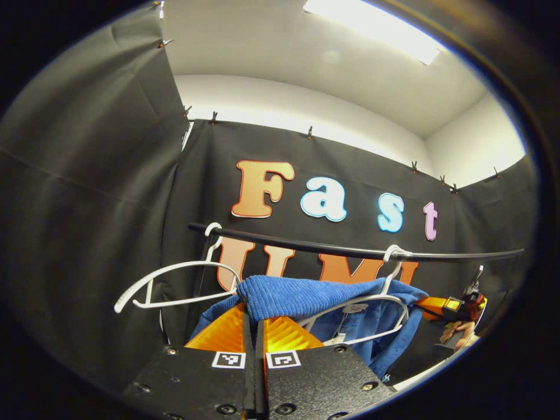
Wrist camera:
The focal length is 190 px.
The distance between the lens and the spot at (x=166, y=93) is 515 mm.
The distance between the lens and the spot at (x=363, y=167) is 938 mm.
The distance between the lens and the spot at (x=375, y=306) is 225 mm.
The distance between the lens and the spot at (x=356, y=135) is 1169 mm.
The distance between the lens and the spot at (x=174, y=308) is 629 mm.
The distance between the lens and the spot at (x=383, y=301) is 230 mm.
